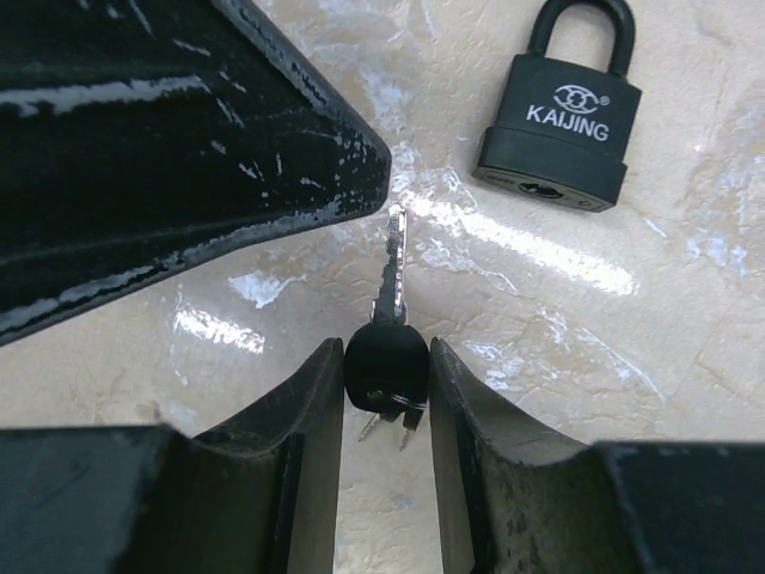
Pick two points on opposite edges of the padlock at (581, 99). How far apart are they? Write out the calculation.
Physical span ≈ 5.1 cm
Opposite edges: (507, 81), (635, 113)
Span in the image = √((635 - 507)² + (113 - 81)²) = 132 px
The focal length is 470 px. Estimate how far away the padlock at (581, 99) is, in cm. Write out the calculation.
Depth = focal length · physical span / span in the image = 470 · 5.1 / 132 = 18.2 cm
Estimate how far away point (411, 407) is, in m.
0.143
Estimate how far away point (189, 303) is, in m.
0.213
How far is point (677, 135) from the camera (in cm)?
20.2
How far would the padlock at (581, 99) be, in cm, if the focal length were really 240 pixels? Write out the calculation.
Depth = focal length · physical span / span in the image = 240 · 5.1 / 132 = 9.3 cm
